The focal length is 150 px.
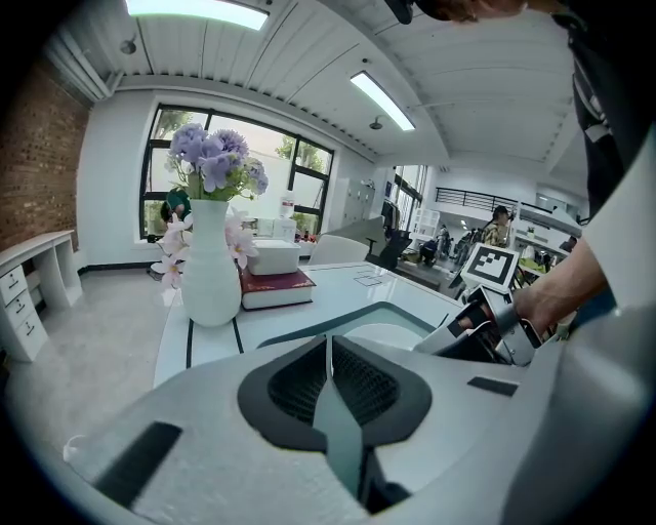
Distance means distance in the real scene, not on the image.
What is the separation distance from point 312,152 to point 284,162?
2.289 ft

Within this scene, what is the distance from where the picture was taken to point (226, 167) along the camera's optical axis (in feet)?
0.430

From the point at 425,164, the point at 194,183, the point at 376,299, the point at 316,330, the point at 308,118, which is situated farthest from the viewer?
the point at 425,164

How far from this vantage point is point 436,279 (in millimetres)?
2639

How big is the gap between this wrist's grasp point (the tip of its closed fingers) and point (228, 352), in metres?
0.184

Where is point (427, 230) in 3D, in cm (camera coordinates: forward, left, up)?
(485.2, -352.2, 109.4)

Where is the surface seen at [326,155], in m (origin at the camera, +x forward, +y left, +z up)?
(3.112, 0.035, 2.406)

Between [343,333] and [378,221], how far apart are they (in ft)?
11.876

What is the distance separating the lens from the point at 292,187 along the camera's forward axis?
9.487 ft

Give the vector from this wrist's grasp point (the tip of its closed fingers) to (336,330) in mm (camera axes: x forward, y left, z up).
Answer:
(167, -8, -78)

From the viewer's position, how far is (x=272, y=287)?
302 mm

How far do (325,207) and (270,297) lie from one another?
3425 millimetres

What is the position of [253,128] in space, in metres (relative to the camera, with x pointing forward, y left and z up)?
(2.075, 1.310, 2.342)

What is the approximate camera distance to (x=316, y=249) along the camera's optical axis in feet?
3.975

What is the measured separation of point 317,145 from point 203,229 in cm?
365.3

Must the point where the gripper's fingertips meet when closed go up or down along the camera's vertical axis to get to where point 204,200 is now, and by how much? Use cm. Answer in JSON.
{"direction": "up", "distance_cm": 13.3}

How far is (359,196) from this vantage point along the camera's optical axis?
316.2 cm

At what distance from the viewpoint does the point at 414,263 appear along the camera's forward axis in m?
3.593

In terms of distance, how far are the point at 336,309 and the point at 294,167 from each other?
3.199 meters

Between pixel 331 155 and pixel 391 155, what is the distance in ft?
4.943

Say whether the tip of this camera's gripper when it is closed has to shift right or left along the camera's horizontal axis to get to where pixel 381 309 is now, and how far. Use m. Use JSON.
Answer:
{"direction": "right", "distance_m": 0.130}

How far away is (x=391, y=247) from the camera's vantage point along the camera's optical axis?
2705 millimetres

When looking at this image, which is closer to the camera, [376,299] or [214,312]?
[214,312]

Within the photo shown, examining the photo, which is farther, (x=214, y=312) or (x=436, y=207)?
(x=436, y=207)

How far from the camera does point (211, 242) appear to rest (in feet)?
0.634

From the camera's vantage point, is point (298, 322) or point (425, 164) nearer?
point (298, 322)

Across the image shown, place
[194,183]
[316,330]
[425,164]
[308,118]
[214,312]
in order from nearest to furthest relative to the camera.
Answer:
[194,183] → [214,312] → [316,330] → [308,118] → [425,164]
